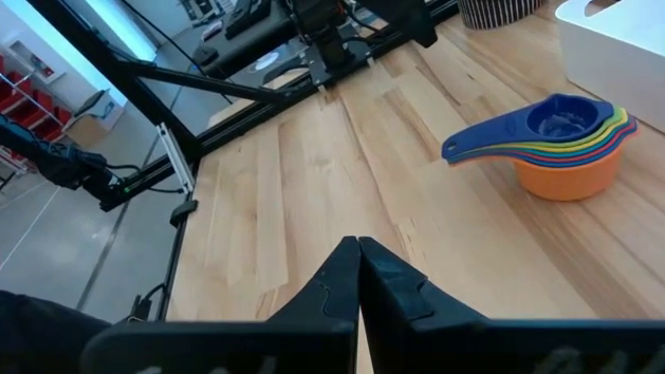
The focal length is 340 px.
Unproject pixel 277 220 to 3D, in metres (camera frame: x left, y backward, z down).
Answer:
(0.078, -0.488, 0.047)

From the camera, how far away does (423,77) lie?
55.6 centimetres

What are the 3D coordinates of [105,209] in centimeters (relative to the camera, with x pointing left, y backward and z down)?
(52.9, -78.8, 5.3)

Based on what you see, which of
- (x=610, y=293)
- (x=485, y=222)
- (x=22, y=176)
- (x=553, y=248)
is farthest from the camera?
(x=22, y=176)

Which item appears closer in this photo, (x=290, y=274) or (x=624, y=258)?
(x=624, y=258)

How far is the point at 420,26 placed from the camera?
10.15 inches

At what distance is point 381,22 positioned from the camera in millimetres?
775

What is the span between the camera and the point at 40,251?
292.5 centimetres

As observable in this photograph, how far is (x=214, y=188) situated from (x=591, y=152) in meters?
0.557

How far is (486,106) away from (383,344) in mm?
436

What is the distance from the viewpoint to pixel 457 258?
0.326 m

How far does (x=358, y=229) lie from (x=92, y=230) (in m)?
3.116

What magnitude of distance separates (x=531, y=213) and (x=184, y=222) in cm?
53.0

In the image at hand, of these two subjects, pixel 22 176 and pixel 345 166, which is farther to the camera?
pixel 22 176

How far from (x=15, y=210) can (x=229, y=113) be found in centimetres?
465.4

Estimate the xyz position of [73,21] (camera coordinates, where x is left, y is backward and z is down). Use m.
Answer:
(0.416, -0.546, -0.266)

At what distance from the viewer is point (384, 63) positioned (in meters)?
0.650

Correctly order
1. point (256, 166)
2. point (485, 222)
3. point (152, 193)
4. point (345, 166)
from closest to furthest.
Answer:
point (485, 222) → point (345, 166) → point (256, 166) → point (152, 193)

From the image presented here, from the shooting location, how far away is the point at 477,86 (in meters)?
0.482

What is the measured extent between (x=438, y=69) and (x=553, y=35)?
157 mm

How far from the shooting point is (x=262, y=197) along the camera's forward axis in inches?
21.39

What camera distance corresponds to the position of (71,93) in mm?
4217

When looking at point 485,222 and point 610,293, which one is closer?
point 610,293
